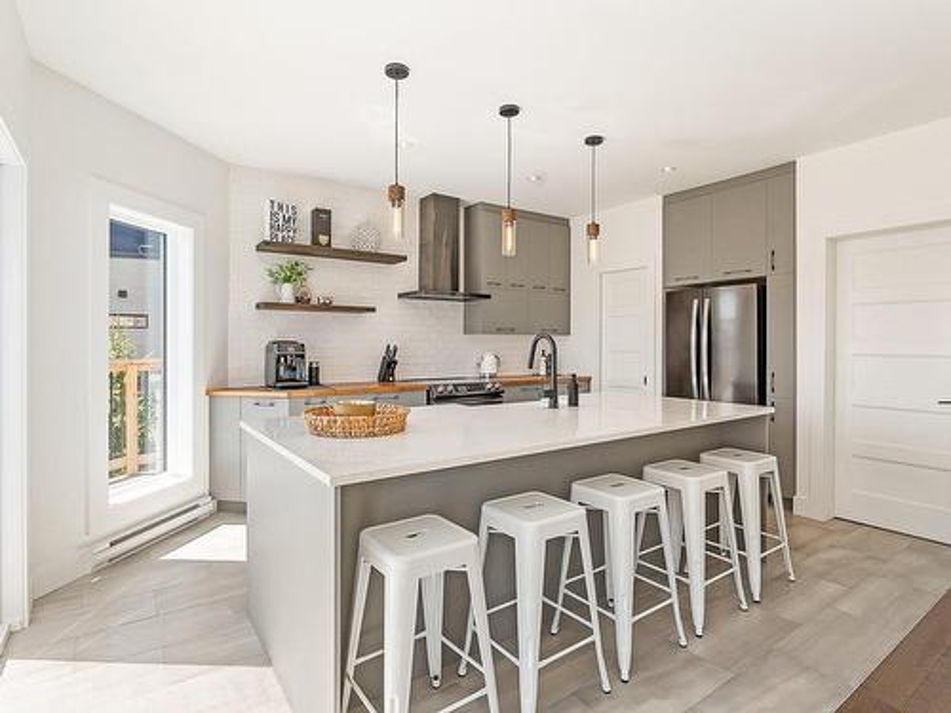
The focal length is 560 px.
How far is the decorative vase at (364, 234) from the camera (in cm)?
471.9
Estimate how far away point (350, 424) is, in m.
2.100
